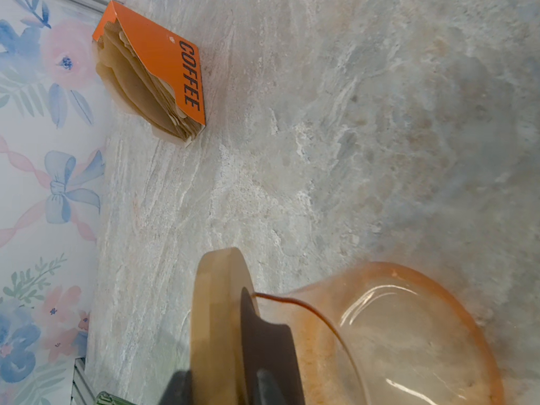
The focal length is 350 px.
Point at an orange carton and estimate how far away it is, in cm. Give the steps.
Location: (169, 54)
Edges: (132, 109), (173, 32)
Apparent size = sqrt((173 - 132)^2 + (109 - 32)^2) = 87 px
Real size ≈ 9.8 cm
Depth = focal length * real size / apparent size = 350 * 9.8 / 87 = 39.4 cm
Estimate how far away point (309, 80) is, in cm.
28.3
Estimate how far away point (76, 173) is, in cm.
77.3
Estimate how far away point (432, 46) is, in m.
0.204
